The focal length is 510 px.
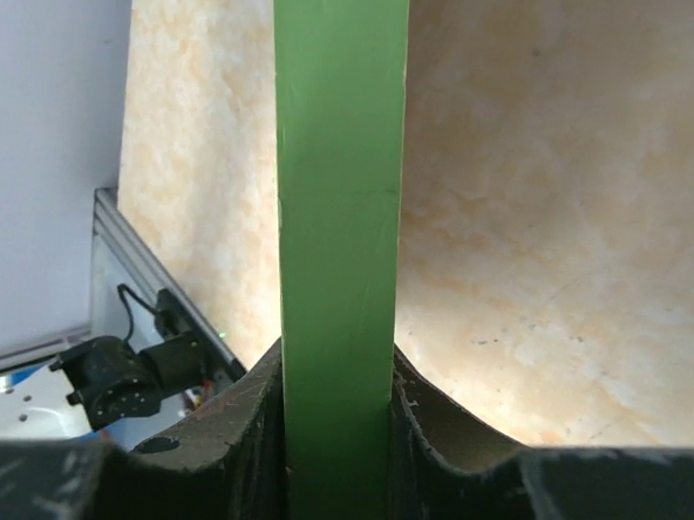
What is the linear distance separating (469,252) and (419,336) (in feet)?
0.255

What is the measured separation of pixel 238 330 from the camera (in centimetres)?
54.9

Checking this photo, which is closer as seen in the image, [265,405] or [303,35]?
[303,35]

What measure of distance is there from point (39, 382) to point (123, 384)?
77mm

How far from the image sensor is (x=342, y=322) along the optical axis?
82mm

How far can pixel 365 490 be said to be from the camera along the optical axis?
0.091 m

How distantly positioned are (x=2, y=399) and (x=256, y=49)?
15.47 inches

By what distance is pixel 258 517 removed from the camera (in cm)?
7.3

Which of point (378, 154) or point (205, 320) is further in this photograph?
point (205, 320)

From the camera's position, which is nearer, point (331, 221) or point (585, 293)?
point (331, 221)

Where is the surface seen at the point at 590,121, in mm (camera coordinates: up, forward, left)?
(68, 249, -120)

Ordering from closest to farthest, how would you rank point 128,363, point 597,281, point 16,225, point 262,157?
point 597,281 < point 262,157 < point 128,363 < point 16,225

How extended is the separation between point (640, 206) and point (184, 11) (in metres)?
0.443

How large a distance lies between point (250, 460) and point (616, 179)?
24.0 centimetres

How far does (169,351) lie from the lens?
22.46 inches

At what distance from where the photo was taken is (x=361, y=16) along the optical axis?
2.72 inches

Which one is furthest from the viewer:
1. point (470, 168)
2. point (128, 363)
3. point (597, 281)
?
point (128, 363)

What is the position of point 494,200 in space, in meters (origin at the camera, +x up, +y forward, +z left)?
(0.034, 0.295, -0.086)

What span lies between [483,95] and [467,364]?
170mm

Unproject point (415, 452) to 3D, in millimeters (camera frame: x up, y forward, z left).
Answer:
(-28, 73, -10)

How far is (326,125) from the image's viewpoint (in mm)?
73

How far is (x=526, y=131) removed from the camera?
10.76 inches

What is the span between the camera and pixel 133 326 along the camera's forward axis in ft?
2.447
